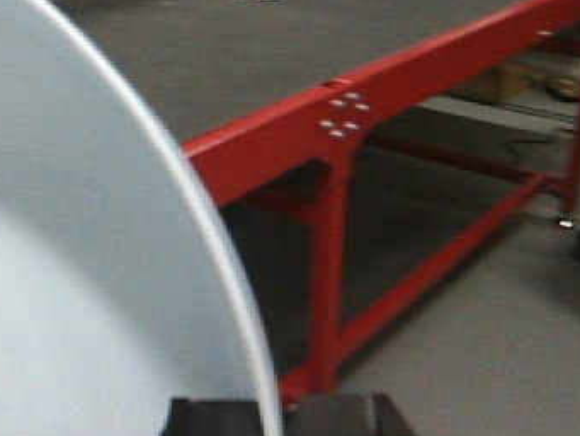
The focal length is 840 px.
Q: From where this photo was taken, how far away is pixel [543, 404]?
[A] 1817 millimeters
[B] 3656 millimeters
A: [A] 1817 millimeters
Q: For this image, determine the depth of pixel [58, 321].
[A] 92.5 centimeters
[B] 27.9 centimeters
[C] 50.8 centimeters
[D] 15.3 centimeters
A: [D] 15.3 centimeters
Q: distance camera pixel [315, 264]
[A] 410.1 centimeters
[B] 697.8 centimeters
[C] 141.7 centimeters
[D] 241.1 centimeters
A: [C] 141.7 centimeters
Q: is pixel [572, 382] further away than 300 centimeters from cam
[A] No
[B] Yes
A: [A] No
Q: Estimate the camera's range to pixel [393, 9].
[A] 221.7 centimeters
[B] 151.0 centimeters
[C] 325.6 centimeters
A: [B] 151.0 centimeters
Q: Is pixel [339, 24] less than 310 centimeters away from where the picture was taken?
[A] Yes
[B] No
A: [A] Yes
